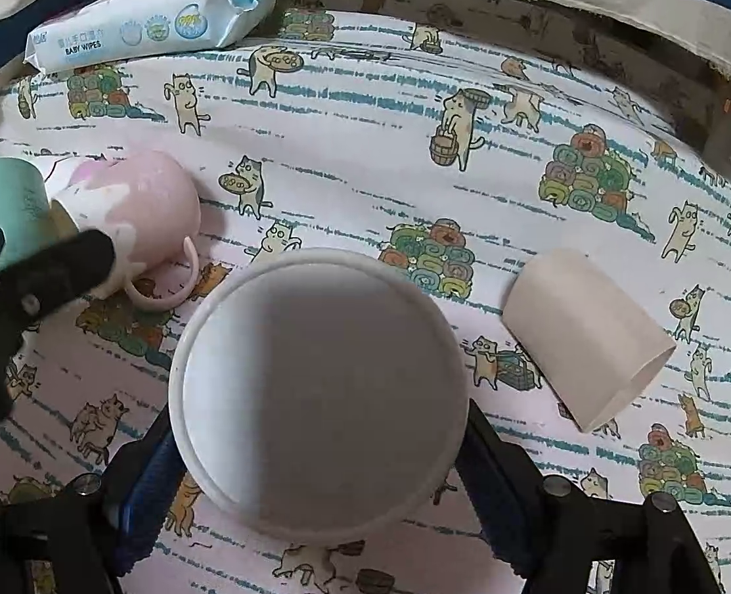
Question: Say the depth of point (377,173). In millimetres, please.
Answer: Point (377,173) sits about 269 mm away.

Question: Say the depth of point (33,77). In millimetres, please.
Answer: Point (33,77) sits about 244 mm away.

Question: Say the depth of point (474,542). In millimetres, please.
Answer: Point (474,542) sits about 167 mm away.

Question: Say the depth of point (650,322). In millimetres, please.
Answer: Point (650,322) sits about 200 mm away.

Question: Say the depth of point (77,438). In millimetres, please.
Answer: Point (77,438) sits about 170 mm away.

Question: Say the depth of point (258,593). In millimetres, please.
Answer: Point (258,593) sits about 136 mm away.

